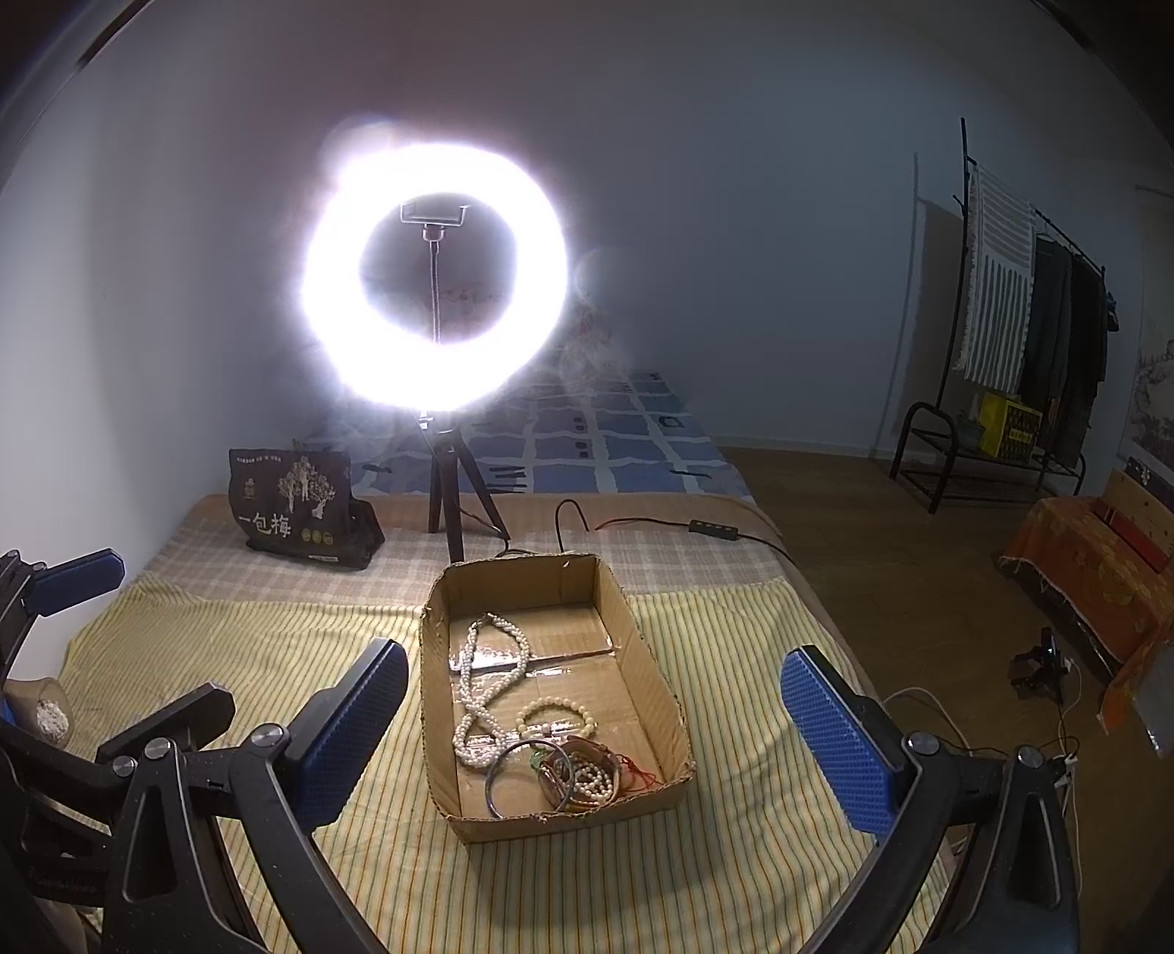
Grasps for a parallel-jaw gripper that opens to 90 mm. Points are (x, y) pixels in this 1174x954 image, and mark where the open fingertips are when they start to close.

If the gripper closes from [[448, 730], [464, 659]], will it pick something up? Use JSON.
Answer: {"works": false, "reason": "too_narrow"}

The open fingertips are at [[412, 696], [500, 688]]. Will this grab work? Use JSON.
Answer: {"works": true}

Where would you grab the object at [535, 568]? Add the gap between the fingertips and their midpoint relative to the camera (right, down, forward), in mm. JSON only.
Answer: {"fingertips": [[408, 674], [506, 696]], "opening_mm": 87, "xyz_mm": [-111, 143, 336]}

